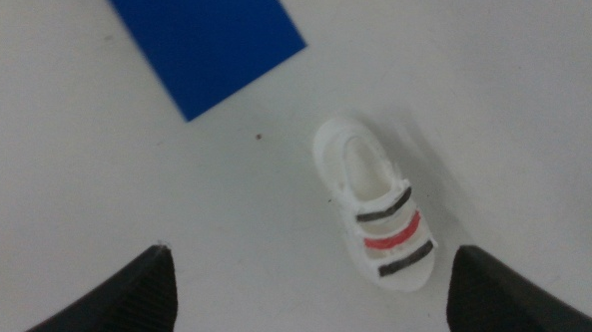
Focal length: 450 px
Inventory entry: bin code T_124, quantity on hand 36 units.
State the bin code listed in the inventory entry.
T_124
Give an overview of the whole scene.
A white shoe with black and red stripes across its front rests on a plain, light grey surface. Part of a flat, solid blue object with straight edges comes in from the top, and a few small dark specks are visible on the surface. Two dark, blurry gripper fingers show at the bottom left and bottom right.
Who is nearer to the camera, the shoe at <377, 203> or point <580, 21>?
the shoe at <377, 203>
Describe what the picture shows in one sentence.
A small white shoe with two black stripes and a red one lies on a pale surface near a flat blue object, with two dark gripper tips at the bottom.
